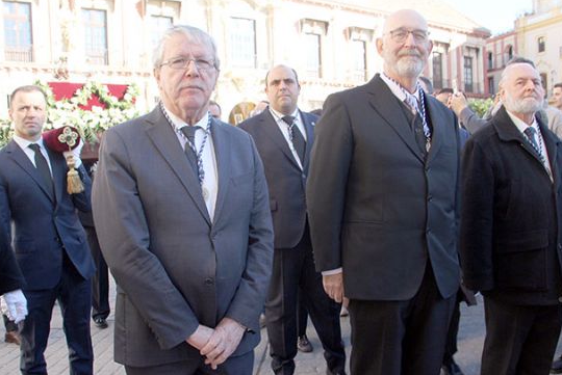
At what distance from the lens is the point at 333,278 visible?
9.12 ft

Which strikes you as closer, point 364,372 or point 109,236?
point 109,236

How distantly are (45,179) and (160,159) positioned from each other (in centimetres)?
190

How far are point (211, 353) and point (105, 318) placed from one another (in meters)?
4.27

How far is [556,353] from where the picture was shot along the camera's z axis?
438cm

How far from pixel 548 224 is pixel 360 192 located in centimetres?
117

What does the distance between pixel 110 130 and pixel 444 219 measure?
1737mm

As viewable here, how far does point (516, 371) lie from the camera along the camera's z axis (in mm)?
3116

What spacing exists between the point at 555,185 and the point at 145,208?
2324 millimetres

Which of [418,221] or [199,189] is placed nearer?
[199,189]

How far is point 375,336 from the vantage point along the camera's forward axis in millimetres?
2719

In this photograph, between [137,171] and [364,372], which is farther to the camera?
[364,372]

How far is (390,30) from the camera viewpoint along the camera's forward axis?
2.85 metres

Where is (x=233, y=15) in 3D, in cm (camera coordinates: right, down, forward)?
(-235, -860, 2581)

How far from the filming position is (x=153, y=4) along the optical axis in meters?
24.2

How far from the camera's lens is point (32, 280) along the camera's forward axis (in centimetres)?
351

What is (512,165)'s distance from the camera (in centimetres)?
301

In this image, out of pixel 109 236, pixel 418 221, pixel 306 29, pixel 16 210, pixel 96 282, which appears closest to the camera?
pixel 109 236

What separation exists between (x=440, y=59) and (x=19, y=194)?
111ft

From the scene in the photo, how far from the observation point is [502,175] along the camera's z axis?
3.01 meters

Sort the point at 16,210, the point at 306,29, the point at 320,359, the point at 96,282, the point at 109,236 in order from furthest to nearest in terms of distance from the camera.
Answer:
the point at 306,29
the point at 96,282
the point at 320,359
the point at 16,210
the point at 109,236

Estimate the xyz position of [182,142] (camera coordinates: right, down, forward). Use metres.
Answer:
(-0.44, -0.20, 2.32)

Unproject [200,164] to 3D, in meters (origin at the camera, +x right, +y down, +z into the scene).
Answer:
(-0.36, -0.10, 2.33)
